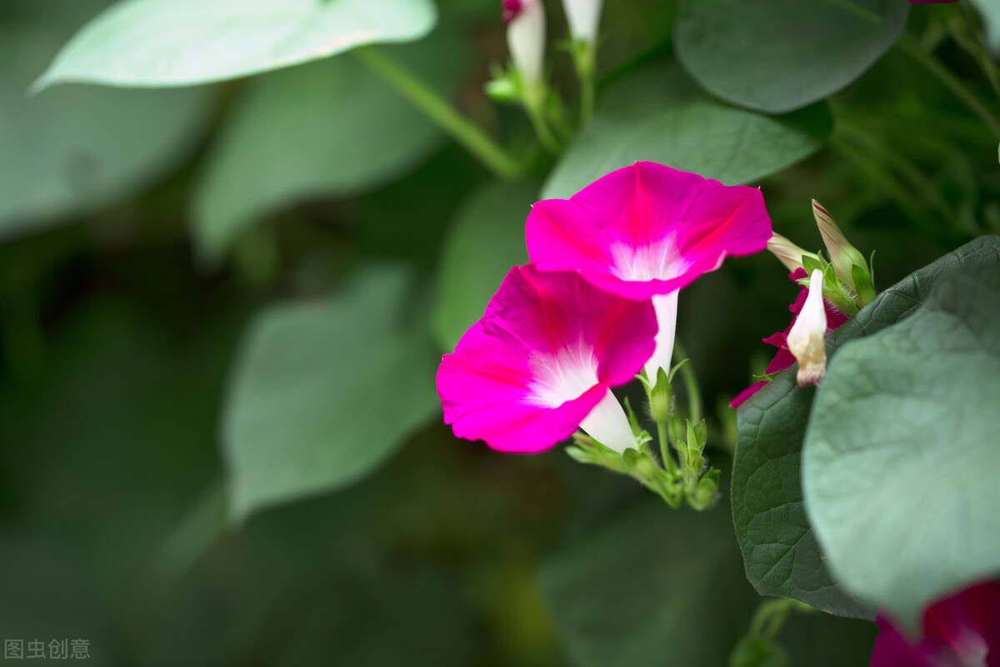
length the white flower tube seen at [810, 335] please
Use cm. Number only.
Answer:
2.7
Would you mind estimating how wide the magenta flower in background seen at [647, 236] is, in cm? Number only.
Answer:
5.9
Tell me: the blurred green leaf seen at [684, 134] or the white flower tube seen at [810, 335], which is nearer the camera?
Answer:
white flower tube
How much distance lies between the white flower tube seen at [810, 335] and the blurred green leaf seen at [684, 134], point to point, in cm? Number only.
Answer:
10.5
